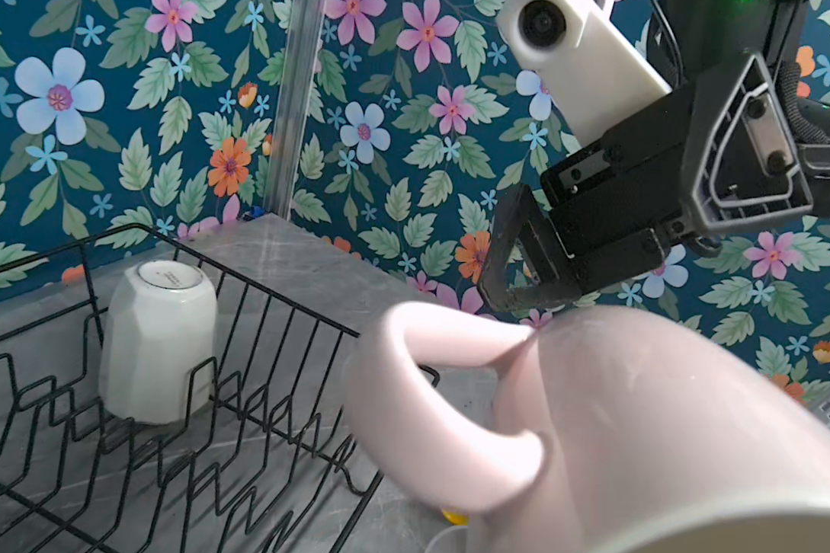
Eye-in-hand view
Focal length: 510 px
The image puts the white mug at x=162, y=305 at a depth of 39.2 cm.
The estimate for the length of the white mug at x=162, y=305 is 12.7 cm.
